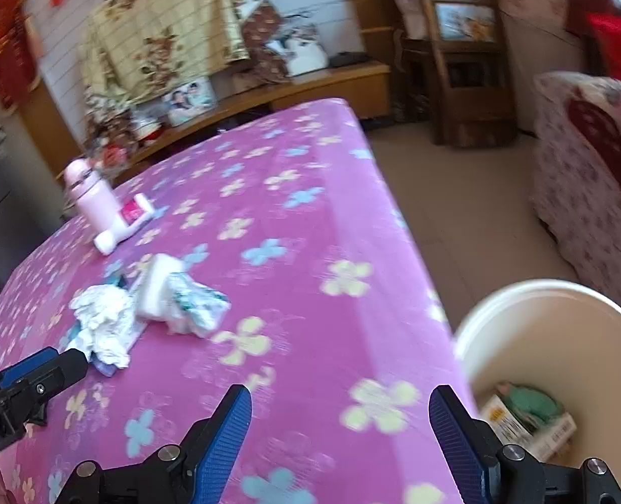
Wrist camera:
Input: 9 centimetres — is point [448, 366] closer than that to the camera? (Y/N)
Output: N.
